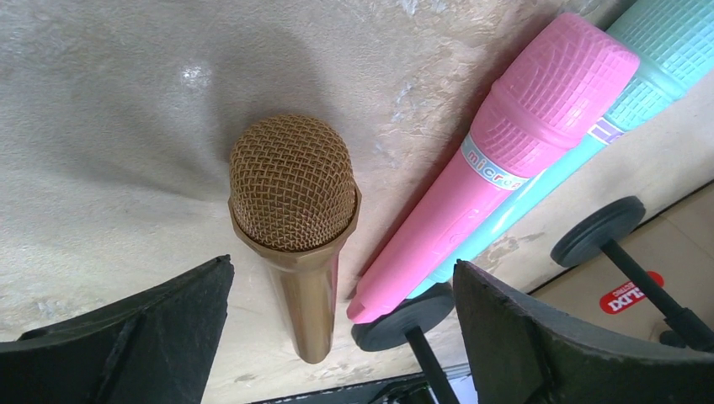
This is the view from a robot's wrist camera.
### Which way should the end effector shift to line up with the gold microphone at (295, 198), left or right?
left

